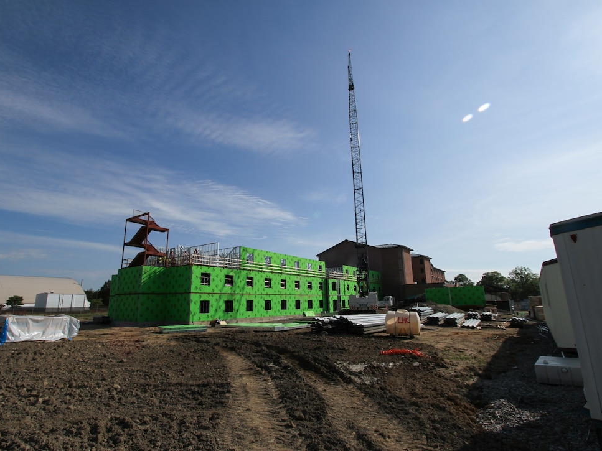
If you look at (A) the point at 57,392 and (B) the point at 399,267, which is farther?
(B) the point at 399,267

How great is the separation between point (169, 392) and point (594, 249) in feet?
33.3

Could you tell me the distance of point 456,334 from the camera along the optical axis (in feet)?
71.6

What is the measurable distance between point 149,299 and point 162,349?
54.5 feet

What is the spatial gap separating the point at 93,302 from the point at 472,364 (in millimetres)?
72836

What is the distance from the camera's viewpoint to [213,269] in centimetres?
3239

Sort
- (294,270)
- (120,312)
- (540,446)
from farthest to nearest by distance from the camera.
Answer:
1. (294,270)
2. (120,312)
3. (540,446)

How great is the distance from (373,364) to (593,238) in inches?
326

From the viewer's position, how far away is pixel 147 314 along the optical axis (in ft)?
98.5

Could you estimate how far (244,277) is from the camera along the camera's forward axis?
35.7m

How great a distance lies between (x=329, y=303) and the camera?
164 feet

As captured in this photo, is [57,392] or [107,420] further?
[57,392]

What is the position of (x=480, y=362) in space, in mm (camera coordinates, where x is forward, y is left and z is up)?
(12873, -7067, -5436)

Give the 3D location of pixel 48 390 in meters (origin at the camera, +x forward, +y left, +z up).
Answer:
(8.82, 7.06, -4.66)

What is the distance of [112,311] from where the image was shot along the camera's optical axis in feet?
110

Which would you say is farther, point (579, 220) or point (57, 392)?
point (57, 392)

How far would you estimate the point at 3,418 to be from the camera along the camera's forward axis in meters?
6.84

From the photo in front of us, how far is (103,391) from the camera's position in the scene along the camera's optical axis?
884 centimetres

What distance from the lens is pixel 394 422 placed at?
6912 mm

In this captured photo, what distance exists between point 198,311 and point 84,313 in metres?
53.4

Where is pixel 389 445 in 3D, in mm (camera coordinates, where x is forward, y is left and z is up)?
(5894, -1598, -4026)

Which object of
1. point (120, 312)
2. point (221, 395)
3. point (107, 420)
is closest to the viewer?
point (107, 420)

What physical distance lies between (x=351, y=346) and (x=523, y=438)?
10.8 m
